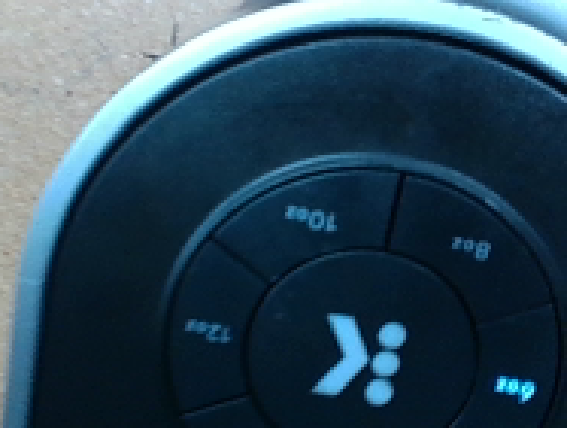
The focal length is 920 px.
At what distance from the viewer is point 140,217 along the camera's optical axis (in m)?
0.153

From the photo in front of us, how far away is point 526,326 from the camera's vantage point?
0.508 feet

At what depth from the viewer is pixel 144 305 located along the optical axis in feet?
0.515

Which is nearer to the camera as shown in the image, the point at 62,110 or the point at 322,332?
the point at 322,332

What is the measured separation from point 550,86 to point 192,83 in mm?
56

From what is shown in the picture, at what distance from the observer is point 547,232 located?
0.495 ft

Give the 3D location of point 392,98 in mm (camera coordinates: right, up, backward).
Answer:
(17, 18, -146)

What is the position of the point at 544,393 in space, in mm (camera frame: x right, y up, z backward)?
(44, -30, -158)

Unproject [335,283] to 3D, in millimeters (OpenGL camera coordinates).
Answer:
(9, -12, -154)

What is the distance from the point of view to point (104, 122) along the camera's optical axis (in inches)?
5.86

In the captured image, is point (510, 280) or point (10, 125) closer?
point (510, 280)

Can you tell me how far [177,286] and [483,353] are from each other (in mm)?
53

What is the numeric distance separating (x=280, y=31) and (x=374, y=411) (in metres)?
0.066

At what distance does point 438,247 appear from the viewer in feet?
0.497

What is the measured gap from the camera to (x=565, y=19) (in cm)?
15.4

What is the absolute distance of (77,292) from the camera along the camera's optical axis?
157 mm

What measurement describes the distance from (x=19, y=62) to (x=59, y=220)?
32.7 cm

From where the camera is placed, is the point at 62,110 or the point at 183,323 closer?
the point at 183,323

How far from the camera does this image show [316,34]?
0.472 feet

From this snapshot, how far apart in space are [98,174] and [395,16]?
5.4 centimetres
